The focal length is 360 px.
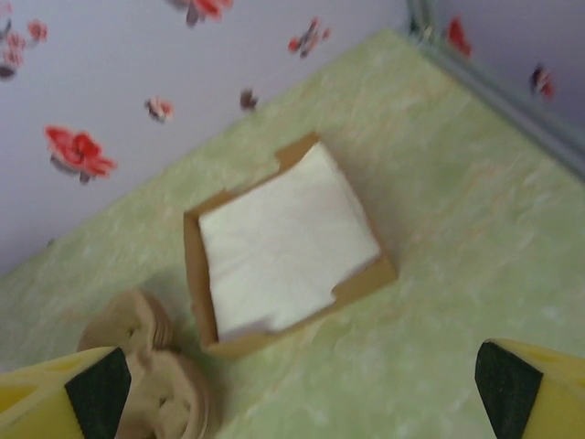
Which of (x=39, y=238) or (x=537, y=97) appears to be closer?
(x=537, y=97)

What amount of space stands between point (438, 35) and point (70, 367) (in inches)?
25.78

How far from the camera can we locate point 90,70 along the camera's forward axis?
50.8 cm

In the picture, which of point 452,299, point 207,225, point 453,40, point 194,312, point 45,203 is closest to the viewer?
point 452,299

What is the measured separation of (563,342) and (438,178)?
0.197 m

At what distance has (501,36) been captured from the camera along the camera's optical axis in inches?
17.78

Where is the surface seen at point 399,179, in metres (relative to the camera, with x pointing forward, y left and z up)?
(0.427, -0.126, 0.048)

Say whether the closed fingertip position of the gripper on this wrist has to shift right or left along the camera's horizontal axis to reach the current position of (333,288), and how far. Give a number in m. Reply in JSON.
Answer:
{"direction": "right", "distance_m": 0.034}

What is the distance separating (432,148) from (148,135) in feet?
1.498

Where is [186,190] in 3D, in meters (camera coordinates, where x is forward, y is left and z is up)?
(0.596, 0.181, 0.049)

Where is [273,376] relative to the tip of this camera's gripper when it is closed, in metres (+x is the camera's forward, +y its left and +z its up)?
(0.279, 0.024, -0.127)

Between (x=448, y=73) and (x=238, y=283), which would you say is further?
(x=448, y=73)

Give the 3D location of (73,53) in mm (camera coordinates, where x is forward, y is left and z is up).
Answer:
(486, 306, 230)

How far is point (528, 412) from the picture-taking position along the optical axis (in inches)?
2.91

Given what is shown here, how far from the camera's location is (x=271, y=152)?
0.554 m

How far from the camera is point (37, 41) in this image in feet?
1.523

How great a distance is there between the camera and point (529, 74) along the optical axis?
438mm

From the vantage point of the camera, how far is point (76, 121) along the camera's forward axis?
55.2 cm

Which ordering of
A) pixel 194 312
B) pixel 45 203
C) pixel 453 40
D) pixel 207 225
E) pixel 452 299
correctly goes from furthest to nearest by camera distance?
1. pixel 45 203
2. pixel 453 40
3. pixel 207 225
4. pixel 194 312
5. pixel 452 299

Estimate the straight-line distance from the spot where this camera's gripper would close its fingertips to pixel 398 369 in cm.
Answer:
27.0

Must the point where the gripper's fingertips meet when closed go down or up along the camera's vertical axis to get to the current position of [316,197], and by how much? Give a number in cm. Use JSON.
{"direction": "up", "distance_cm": 6.5}

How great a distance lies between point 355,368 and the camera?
0.342m

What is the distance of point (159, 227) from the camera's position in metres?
0.579

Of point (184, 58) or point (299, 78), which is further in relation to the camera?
point (299, 78)

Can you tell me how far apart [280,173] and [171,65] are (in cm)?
24.3

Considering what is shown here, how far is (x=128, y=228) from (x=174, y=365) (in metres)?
0.342
